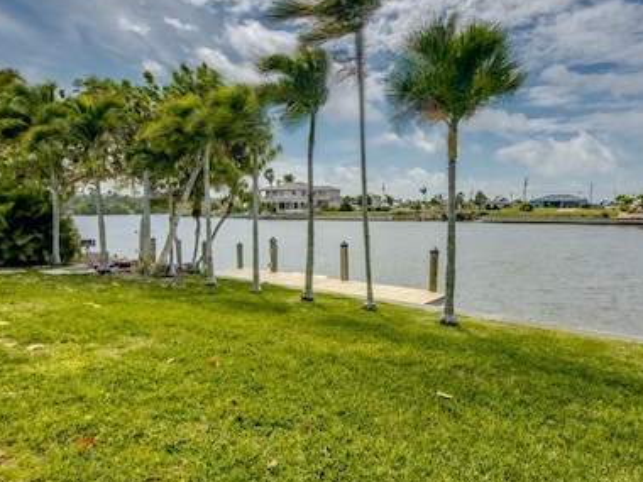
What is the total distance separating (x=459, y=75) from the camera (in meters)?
7.27

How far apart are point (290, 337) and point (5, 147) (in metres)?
17.6

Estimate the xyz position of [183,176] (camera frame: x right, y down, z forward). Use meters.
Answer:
(-4.09, -1.98, 14.90)

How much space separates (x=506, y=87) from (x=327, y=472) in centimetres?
655

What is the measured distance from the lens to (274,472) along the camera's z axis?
3061mm

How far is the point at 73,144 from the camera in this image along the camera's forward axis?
1434cm

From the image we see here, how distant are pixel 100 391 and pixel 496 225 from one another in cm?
6378

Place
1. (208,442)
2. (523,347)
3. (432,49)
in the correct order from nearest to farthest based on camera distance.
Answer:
(208,442), (523,347), (432,49)

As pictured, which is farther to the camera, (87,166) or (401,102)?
(87,166)

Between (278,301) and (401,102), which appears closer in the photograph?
(401,102)

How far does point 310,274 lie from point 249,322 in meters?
3.17

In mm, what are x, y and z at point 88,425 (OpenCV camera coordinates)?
(-1675, 1341, 3708)

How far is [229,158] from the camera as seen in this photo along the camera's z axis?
12800 millimetres

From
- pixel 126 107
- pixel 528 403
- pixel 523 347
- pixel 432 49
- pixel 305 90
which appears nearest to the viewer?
pixel 528 403

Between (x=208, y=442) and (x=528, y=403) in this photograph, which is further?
(x=528, y=403)

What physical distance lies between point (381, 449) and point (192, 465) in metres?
1.25

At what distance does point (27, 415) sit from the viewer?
12.7 ft

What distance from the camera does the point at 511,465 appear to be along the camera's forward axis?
309cm

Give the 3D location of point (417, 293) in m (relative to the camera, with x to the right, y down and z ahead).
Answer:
(2.56, 1.36, 12.36)

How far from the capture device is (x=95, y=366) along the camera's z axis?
5076 millimetres

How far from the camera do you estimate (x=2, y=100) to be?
16.7 m

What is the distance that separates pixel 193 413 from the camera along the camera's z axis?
3.91 m

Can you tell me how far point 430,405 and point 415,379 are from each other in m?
0.68
